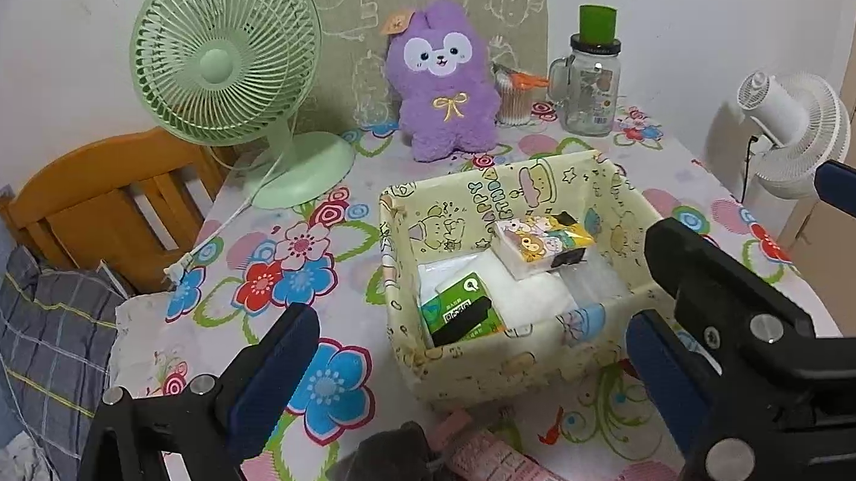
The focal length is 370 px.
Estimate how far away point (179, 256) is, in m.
0.623
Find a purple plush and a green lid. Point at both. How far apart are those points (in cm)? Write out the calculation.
Purple plush: at (437, 68), depth ≈ 45.9 cm
Green lid: at (599, 19), depth ≈ 42.9 cm
Offset in the image plane ≈ 22.3 cm
Depth offset = 45.9 - 42.9 = 3.0 cm
Straight-line distance = √(offset in the image plane² + depth offset²) = √(22.3² + 3.0²) = 22.5 cm
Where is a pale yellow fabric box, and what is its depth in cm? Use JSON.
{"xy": [437, 218], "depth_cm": 31.1}
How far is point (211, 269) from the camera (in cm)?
35.8
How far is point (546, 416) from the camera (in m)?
0.233
